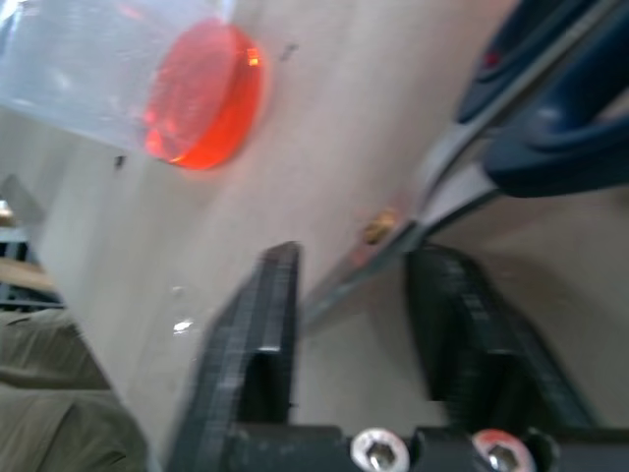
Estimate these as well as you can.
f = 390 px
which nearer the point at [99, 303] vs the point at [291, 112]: The point at [291, 112].
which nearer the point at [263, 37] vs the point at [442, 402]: The point at [442, 402].
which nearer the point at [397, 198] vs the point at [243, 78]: The point at [397, 198].
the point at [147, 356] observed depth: 6.8 inches.
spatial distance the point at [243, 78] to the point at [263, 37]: 1.3 inches.
